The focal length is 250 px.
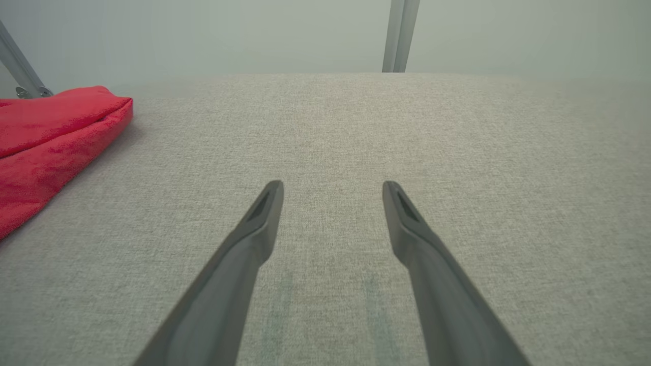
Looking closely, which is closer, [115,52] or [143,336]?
[143,336]

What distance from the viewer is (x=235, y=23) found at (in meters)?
0.59

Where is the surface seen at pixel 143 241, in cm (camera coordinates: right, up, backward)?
(-11.8, -4.3, -15.8)

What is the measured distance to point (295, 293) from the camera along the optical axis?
137mm

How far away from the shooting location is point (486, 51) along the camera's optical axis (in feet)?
2.12

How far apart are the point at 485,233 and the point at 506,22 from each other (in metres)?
0.71

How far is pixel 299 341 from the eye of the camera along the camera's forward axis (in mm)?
123

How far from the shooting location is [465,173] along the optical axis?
0.647 ft

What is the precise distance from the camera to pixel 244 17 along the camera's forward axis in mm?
579

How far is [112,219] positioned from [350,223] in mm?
168

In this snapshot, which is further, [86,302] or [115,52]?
[115,52]

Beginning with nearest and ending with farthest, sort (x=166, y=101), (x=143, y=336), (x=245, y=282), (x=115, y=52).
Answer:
1. (x=245, y=282)
2. (x=143, y=336)
3. (x=166, y=101)
4. (x=115, y=52)

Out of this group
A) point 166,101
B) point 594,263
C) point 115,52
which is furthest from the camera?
point 115,52

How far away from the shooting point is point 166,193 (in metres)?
0.19

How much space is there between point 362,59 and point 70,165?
631mm

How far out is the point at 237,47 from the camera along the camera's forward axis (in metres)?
0.62

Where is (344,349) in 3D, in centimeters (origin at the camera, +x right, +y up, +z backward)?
(1.0, -8.6, -12.1)

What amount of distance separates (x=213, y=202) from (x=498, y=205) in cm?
20.6

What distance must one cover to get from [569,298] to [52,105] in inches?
15.59

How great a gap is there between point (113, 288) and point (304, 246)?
0.373ft

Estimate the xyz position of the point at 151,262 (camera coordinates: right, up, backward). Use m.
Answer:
(-0.107, -0.053, -0.149)

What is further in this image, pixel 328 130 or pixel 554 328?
pixel 328 130

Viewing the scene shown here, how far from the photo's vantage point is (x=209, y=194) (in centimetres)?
18.6
